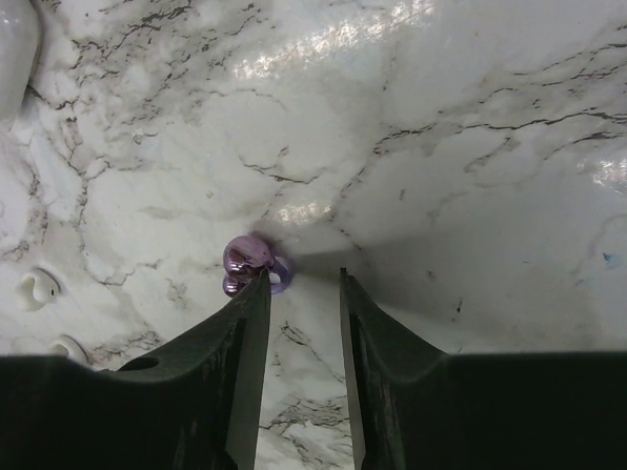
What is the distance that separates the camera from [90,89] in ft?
0.54

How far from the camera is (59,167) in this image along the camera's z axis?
7.65 inches

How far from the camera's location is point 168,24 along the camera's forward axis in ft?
0.46

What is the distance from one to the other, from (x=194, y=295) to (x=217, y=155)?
72 millimetres

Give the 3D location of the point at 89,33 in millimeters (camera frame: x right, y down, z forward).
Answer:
(-84, -76, 154)

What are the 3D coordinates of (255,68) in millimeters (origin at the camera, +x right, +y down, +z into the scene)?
(-19, -53, 132)

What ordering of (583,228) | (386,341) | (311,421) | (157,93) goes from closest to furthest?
1. (386,341)
2. (583,228)
3. (157,93)
4. (311,421)

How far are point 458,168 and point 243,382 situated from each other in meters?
0.08

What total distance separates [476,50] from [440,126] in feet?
0.07

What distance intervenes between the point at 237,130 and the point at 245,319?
72 mm

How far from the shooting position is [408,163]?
0.407ft

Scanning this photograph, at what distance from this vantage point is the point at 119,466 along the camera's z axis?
4.7 centimetres

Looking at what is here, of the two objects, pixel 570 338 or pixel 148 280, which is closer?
pixel 570 338

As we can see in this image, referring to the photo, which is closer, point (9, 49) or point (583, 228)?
point (583, 228)

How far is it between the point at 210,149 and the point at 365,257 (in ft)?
0.23

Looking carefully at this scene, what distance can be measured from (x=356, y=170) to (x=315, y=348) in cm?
8.0

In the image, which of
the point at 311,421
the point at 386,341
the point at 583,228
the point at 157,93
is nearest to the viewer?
the point at 386,341

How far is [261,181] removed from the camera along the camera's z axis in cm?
14.9

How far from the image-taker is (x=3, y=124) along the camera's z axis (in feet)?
0.65

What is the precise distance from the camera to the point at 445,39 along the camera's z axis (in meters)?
0.11

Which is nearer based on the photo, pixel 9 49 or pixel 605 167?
pixel 605 167

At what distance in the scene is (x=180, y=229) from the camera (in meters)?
0.18

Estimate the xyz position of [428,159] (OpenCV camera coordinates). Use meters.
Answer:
(0.034, -0.022, 0.121)
